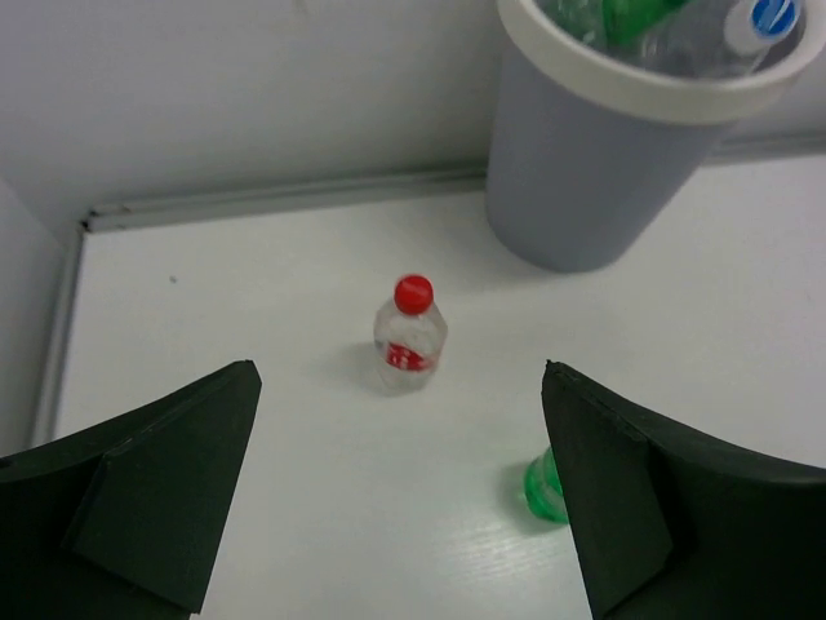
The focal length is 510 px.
Input: Which direction, left or right from the camera's perspective, does the red-capped bottle @ (x=411, y=328) travel if someone pushes it directly toward the green bottle @ (x=543, y=487)?
(1) left
(2) right
Output: (2) right
Input: Would a rightward swipe starting at the green bottle @ (x=543, y=487), as seen by the camera, head toward the red-capped bottle @ (x=411, y=328)?
(1) no
(2) yes
Output: (1) no
